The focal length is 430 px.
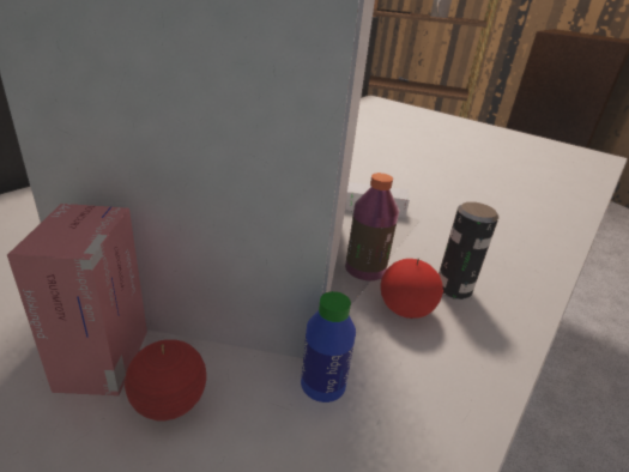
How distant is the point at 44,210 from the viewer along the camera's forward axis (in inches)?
17.69

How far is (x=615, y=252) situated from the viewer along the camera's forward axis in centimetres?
207.3

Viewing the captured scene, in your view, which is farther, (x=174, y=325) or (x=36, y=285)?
(x=174, y=325)

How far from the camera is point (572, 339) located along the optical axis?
151.5 cm

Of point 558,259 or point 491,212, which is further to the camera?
point 558,259

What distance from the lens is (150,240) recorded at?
448mm

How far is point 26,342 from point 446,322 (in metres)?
0.51

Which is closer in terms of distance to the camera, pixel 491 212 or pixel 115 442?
pixel 115 442

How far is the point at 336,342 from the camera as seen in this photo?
0.41 m

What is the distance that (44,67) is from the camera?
37.1 cm

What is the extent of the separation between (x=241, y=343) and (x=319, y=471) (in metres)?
0.17

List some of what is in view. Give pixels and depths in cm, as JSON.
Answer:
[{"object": "box", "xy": [82, 296], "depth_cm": 36.9}, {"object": "bottle", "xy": [328, 349], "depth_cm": 41.4}, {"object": "can", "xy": [467, 248], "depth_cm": 57.7}]

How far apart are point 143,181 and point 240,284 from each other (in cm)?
14.3

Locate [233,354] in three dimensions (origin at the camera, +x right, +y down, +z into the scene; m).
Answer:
(-0.094, 0.136, 0.498)

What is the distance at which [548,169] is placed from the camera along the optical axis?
3.706ft

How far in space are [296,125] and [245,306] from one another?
0.21 meters

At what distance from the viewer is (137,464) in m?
0.38

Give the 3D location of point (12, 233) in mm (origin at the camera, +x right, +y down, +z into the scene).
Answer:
(-471, -5, 665)
